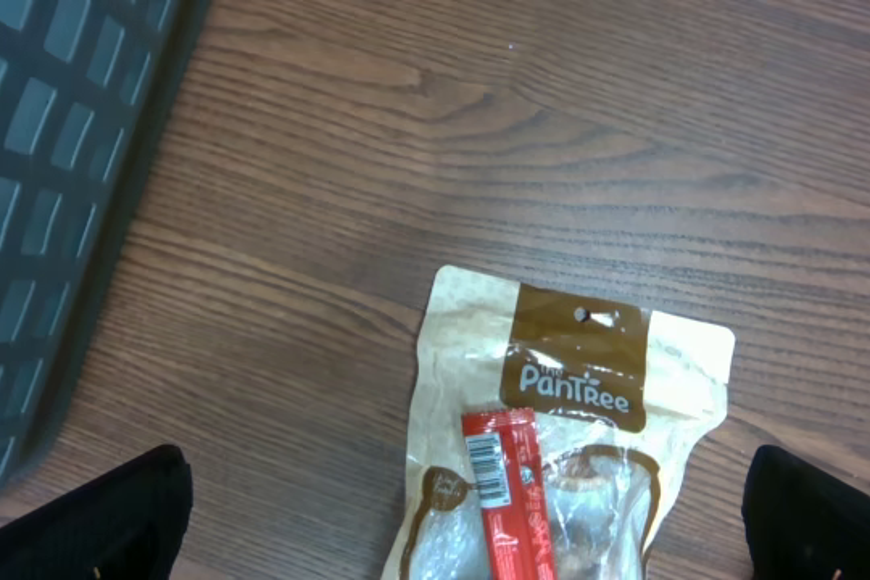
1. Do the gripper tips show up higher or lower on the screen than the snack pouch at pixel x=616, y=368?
lower
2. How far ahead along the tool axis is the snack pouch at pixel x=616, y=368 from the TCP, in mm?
144 millimeters
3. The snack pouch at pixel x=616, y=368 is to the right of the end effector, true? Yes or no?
yes
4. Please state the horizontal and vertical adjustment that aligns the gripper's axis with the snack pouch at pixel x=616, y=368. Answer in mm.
right 77 millimeters / down 75 millimeters
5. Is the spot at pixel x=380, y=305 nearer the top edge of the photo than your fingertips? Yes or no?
yes
